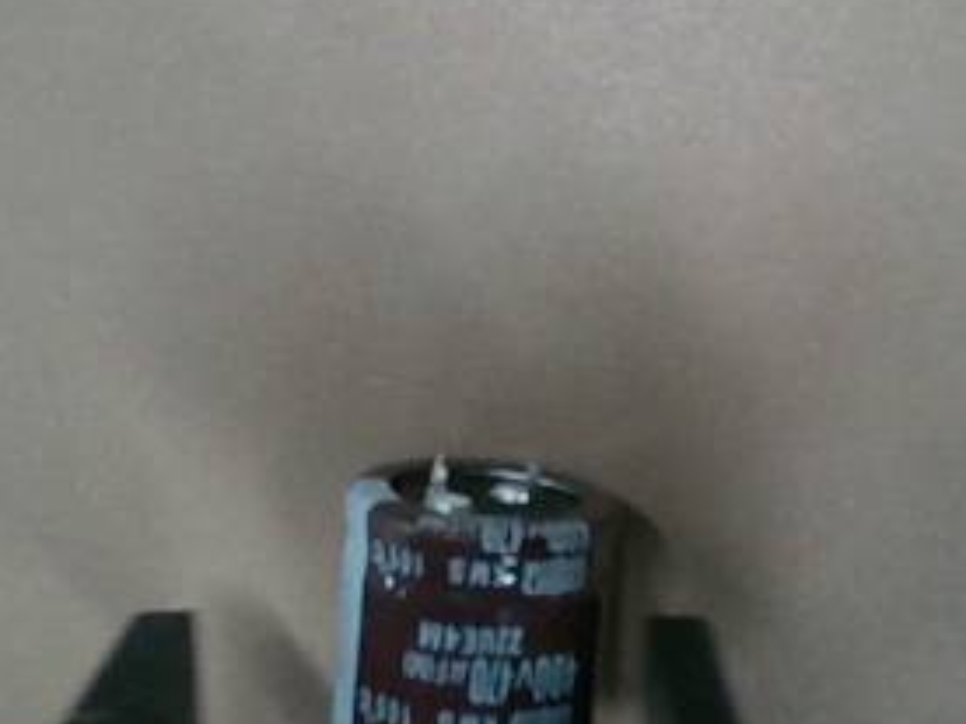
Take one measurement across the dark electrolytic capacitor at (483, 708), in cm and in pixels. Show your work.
Actual size ~ 2.7 cm
Endpoints: (337, 693), (588, 720)
Apparent size = sqrt((588 - 337)**2 + (720 - 693)**2) = 252 px
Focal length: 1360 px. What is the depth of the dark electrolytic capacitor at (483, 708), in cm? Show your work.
Depth = focal length * actual size / apparent size = 1360 * 2.7 / 252 = 14.6 cm
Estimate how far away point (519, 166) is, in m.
0.162
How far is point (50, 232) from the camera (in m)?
0.172
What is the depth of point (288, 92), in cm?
16.6
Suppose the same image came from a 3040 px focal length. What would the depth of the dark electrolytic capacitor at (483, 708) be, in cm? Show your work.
Depth = focal length * actual size / apparent size = 3040 * 2.7 / 252 = 32.6 cm
